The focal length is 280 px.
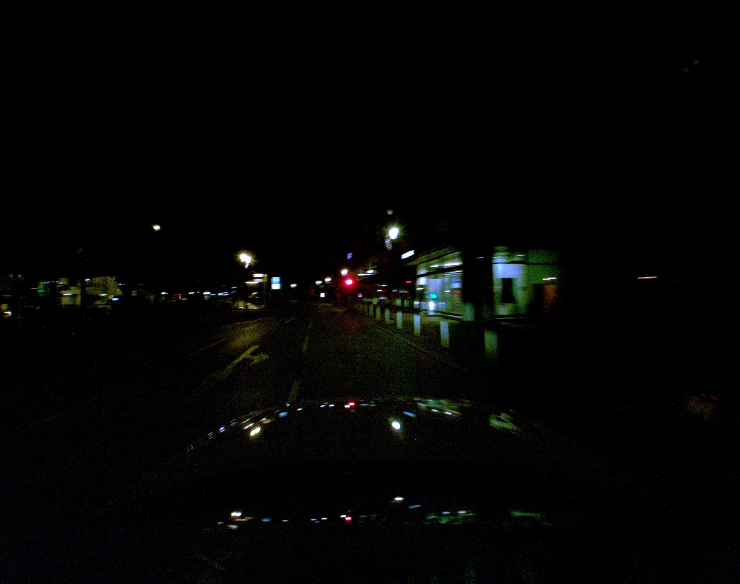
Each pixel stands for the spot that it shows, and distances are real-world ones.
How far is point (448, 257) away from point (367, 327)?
7.22 m

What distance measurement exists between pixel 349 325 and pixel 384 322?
178 cm

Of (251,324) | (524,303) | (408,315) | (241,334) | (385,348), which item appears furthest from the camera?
(408,315)

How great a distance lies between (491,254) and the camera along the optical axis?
42.1 ft

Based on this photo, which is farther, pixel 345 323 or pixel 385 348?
pixel 345 323

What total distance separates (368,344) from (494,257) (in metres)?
7.84

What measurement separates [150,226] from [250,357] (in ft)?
38.6

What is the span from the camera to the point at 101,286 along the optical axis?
4569cm

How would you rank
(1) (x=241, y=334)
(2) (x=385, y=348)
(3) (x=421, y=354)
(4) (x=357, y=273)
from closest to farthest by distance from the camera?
(3) (x=421, y=354) < (2) (x=385, y=348) < (1) (x=241, y=334) < (4) (x=357, y=273)

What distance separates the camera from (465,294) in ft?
44.1

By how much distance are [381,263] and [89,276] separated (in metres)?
18.0

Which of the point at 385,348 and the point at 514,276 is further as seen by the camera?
the point at 514,276

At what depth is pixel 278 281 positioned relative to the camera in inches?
1323

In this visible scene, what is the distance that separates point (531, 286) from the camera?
13.2 meters

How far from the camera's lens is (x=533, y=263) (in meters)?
13.2

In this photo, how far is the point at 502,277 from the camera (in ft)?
47.7

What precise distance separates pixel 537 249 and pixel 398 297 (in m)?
12.6

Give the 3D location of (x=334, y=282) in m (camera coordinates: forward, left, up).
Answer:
(72.62, 10.63, 2.05)

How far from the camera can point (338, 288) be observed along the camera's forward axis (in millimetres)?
73109

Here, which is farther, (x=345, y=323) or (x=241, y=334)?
(x=345, y=323)

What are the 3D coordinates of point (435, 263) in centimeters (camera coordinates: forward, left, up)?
(1861, -407, 179)

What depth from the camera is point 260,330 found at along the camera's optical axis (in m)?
12.5

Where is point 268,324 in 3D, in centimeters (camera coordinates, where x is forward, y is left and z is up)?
(1564, 604, -188)
